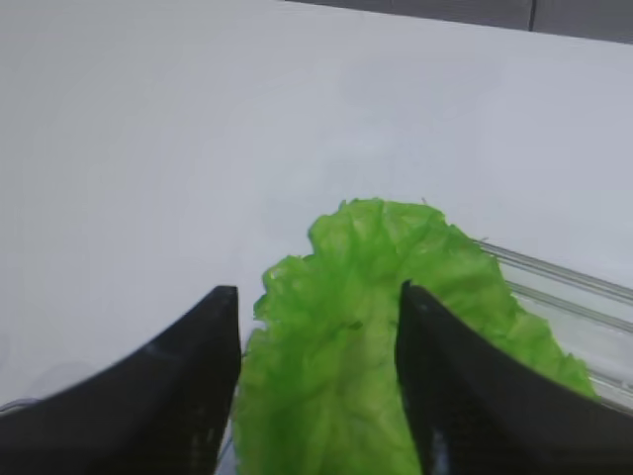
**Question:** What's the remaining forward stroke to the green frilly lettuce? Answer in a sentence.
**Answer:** Projected onto the approach axis, the distance from the fingertips to the green frilly lettuce comes to 0.6 in.

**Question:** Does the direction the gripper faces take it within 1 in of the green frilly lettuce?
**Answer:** no

